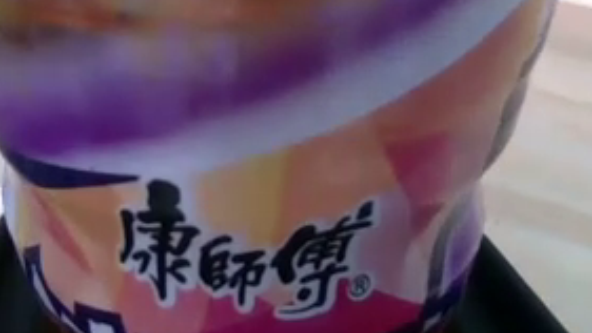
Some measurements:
**Camera distance of the spot at x=296, y=239?**
Roughly 0.071 meters from the viewpoint.

**In terms of depth, which comes first from the camera: the spot at x=542, y=150 or the spot at x=534, y=218?**
Pretty sure it's the spot at x=534, y=218.

**Give the depth of the spot at x=222, y=102 relative to the camera.**
0.062 meters, roughly.

**Tell me how far it is between the spot at x=97, y=300 and the spot at x=222, y=102.**
I get 0.029 meters.

**Find the distance between the spot at x=97, y=300 and the camera.**
Depth: 0.076 meters.

**what is distance between the spot at x=296, y=239 and the spot at x=534, y=218**
Roughly 0.356 meters in a straight line.

**How far does the spot at x=228, y=135 lie from the point of view of this shot?**
0.064 meters from the camera.

